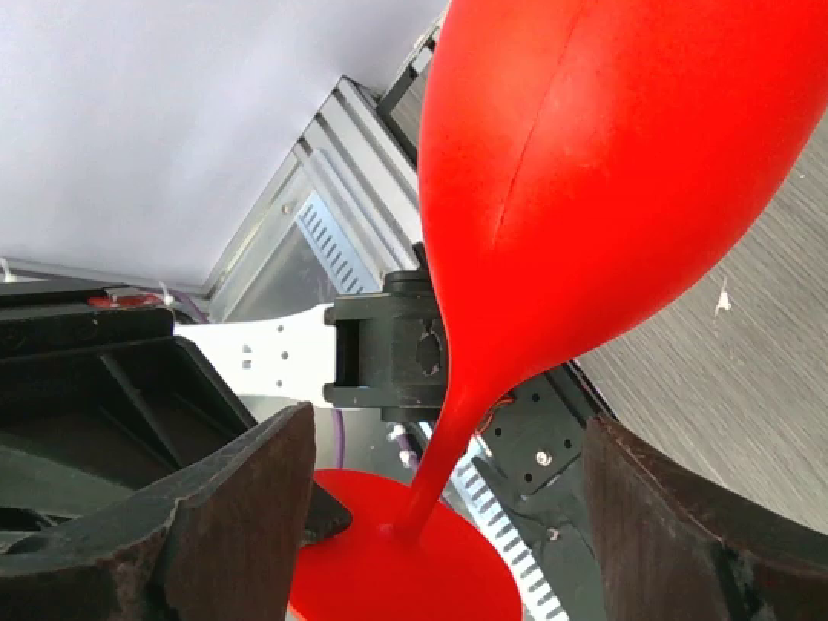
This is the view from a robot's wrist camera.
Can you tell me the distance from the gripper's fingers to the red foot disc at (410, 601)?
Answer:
around 4.1 cm
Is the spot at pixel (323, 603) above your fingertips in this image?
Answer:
no
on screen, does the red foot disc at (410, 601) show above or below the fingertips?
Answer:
below
